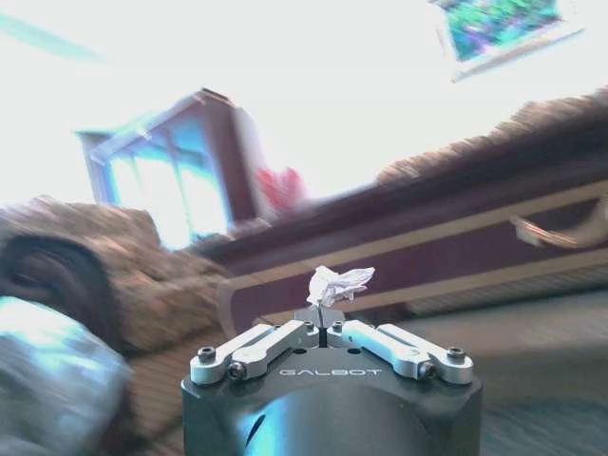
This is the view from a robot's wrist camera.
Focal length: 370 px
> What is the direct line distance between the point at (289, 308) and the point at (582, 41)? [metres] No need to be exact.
2.3
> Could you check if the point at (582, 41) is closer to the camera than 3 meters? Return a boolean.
True
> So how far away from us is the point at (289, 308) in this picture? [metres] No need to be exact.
0.7
